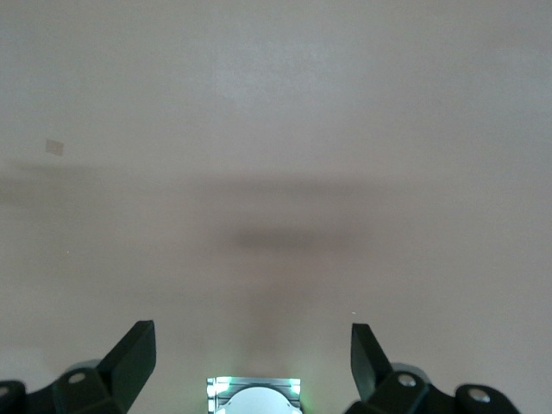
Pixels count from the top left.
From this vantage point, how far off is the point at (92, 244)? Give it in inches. 24.3 in.
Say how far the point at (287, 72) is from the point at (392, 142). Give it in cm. 21.4 cm.
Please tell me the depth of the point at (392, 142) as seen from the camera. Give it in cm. 57.1 cm.
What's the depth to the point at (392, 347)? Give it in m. 0.681 m.
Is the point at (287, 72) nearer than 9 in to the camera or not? No.
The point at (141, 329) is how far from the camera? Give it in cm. 13.9 cm.
